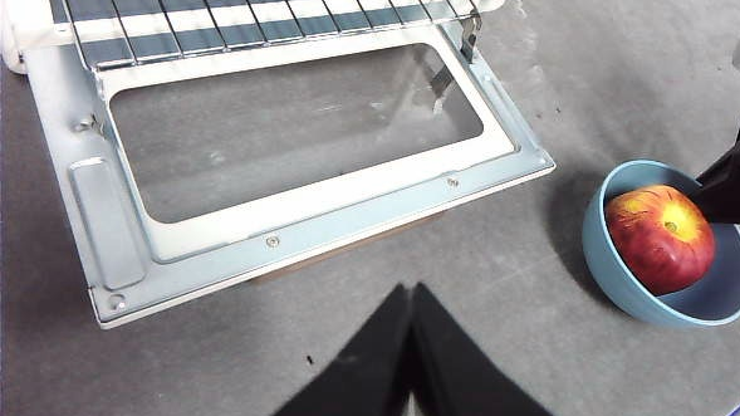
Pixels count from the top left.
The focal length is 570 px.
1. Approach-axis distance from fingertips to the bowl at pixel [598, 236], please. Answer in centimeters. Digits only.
23.8
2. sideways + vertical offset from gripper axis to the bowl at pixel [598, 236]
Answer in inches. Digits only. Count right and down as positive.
[4.9, 4.4]
